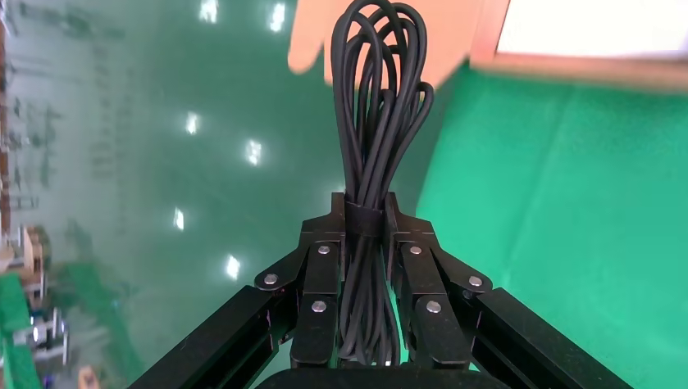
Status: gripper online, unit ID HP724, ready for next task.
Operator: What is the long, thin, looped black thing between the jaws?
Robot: It is a bundled black cable.
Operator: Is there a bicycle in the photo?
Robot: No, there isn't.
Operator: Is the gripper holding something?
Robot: Yes, it is.
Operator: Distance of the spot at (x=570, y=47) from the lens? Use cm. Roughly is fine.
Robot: approx. 31 cm
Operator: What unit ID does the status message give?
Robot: The unit ID is HP724.
